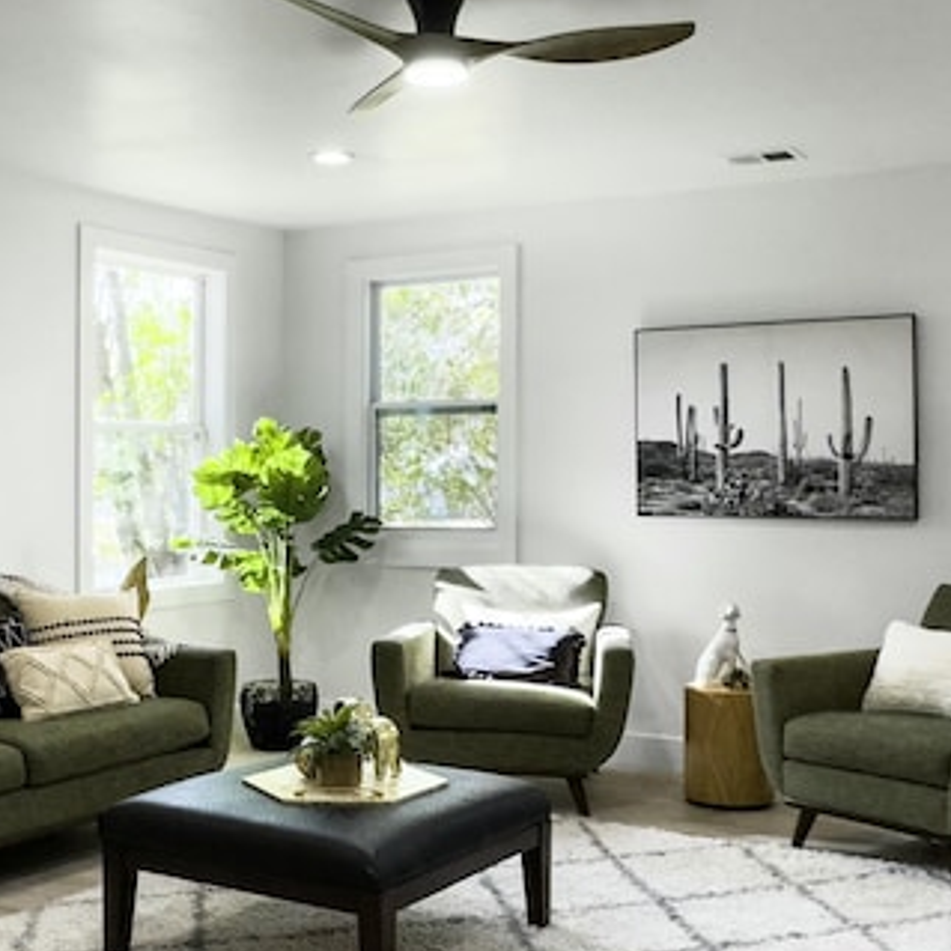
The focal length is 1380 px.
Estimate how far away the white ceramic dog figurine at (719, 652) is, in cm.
526.2
